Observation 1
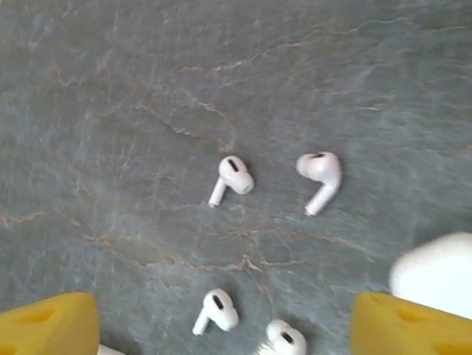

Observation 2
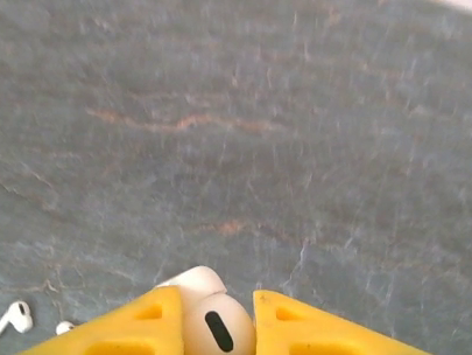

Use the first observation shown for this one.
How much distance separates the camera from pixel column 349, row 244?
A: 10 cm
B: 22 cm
B
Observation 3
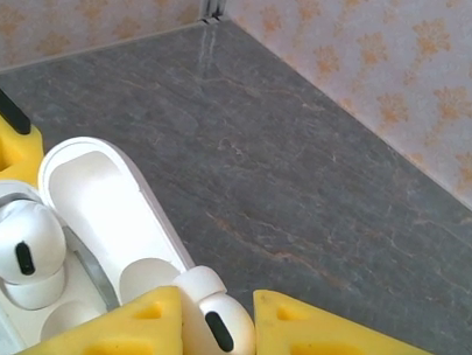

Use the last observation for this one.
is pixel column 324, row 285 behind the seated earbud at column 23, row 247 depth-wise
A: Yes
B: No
A
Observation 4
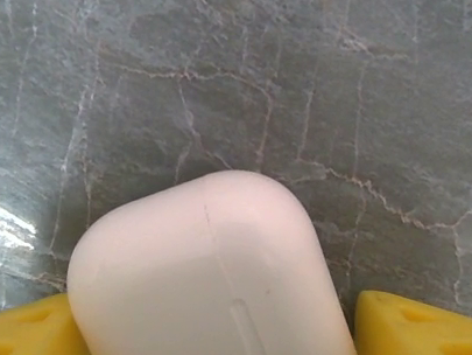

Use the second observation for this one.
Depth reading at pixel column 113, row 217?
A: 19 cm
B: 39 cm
B
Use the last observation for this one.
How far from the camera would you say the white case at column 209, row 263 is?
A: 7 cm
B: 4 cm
A
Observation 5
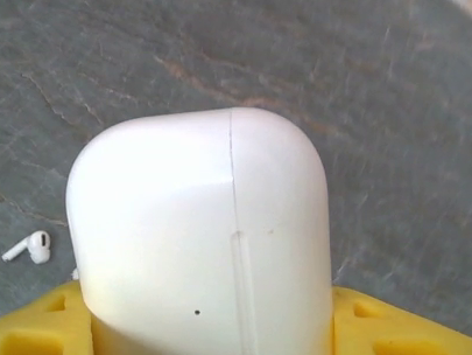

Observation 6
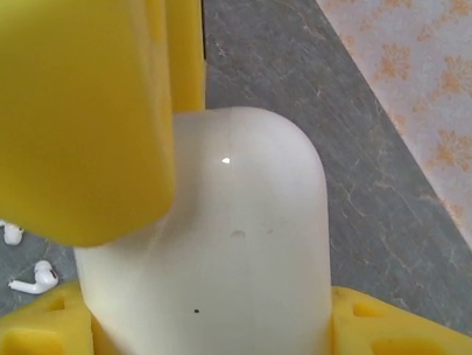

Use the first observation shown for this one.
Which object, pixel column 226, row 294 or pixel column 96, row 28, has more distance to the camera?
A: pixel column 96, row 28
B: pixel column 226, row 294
A
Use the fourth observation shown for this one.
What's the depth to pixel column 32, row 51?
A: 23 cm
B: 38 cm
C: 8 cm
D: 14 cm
C
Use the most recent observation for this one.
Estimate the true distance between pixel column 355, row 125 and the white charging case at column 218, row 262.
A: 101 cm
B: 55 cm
B
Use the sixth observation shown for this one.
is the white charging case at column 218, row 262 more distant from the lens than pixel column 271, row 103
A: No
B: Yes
A
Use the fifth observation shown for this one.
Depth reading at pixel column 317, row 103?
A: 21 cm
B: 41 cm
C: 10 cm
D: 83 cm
B
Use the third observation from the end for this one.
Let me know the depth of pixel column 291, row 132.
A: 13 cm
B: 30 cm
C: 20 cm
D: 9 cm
D
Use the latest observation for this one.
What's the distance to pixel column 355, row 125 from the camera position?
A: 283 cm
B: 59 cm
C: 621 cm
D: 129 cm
B
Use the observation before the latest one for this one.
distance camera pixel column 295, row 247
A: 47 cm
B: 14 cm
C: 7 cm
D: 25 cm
C
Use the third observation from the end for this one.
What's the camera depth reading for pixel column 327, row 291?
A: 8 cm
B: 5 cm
A
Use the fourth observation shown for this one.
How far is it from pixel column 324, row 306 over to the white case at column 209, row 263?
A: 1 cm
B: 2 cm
B
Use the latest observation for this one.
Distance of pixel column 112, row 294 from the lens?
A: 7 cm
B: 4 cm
A
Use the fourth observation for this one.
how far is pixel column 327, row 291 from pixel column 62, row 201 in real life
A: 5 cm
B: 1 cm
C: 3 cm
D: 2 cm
A
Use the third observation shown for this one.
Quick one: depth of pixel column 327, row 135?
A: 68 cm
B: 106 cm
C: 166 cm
A
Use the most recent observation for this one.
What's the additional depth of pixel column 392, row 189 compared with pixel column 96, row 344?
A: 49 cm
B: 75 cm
A
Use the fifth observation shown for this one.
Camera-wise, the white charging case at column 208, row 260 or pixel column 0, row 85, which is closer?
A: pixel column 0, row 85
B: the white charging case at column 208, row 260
B
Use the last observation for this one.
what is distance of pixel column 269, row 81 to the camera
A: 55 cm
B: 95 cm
A
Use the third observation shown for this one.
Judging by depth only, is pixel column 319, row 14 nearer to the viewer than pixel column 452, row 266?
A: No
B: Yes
A
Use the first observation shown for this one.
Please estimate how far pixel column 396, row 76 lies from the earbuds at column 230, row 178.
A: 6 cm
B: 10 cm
B
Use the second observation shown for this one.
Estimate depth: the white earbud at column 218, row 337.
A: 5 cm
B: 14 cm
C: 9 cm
C
